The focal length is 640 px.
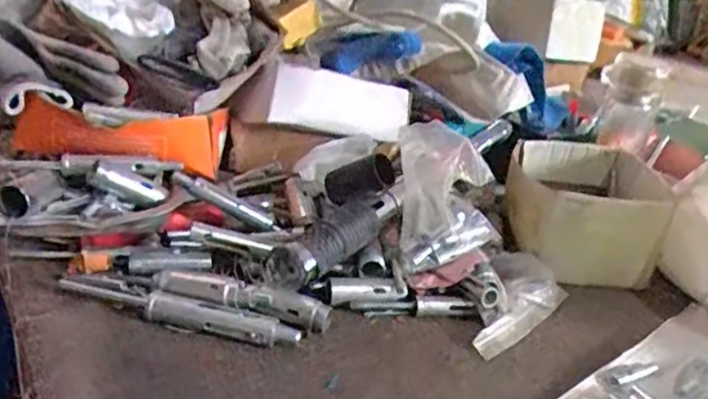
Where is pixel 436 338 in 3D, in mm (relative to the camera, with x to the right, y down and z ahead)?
(69, 117, 541)

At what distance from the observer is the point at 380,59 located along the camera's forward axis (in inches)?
28.47

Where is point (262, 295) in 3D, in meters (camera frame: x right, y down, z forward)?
(-0.073, 0.077, 0.518)

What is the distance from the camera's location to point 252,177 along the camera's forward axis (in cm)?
65.4

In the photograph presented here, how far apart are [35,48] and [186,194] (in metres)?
0.181

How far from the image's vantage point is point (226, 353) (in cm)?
48.0

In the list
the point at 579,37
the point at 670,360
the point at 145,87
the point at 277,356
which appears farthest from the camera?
the point at 579,37

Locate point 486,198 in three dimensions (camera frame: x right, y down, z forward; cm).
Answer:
(14.8, -0.1, 72.1)

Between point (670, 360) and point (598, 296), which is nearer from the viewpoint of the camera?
point (670, 360)

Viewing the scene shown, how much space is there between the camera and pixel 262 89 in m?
0.681

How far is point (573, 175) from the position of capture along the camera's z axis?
0.757m

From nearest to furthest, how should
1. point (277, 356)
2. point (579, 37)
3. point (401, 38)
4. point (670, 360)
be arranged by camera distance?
point (277, 356), point (670, 360), point (401, 38), point (579, 37)

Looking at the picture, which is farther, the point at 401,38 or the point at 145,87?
the point at 401,38

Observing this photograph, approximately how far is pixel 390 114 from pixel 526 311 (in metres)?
0.286

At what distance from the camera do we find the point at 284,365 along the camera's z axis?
18.85 inches

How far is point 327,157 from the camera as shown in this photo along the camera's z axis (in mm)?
612

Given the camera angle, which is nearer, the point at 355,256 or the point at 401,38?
the point at 355,256

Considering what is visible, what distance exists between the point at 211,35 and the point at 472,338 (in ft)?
1.232

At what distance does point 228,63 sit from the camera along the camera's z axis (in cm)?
61.7

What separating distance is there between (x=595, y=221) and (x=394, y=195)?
0.192 meters

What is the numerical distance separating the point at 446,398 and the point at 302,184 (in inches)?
9.74

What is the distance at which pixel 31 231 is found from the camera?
0.531 meters
